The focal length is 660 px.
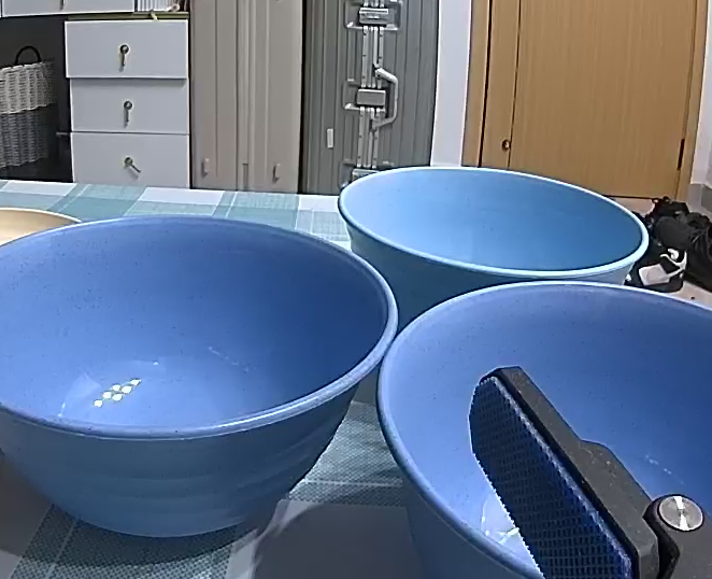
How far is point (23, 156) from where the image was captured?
198.3cm

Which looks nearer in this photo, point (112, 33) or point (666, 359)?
point (666, 359)

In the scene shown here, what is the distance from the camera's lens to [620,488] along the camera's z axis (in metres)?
0.09

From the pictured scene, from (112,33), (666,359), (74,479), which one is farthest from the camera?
(112,33)

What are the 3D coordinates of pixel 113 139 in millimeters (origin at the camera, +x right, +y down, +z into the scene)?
(-765, -472, 1953)

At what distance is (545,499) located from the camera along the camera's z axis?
0.309 feet

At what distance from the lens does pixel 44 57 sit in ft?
6.52

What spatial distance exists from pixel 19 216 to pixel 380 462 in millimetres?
376

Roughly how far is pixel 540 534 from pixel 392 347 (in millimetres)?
134

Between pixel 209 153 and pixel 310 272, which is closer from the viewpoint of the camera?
pixel 310 272

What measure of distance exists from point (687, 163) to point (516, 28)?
102.6 centimetres

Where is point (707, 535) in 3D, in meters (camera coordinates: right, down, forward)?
(0.048, 0.034, 0.075)

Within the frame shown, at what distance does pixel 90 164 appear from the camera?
198.6cm

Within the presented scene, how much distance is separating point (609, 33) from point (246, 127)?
155.7cm

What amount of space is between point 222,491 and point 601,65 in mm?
2682

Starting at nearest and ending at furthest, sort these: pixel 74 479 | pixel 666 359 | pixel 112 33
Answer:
pixel 74 479 < pixel 666 359 < pixel 112 33

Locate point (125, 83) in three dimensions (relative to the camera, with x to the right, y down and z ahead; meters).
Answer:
(-0.702, -0.633, 1.871)

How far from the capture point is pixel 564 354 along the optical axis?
28.8cm

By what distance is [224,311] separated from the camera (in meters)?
0.33

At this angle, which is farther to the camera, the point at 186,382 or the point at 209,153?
the point at 209,153

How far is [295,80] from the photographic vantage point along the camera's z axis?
1.90 meters

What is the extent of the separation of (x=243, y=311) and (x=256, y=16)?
1.69m

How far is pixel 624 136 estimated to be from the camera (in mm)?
2628
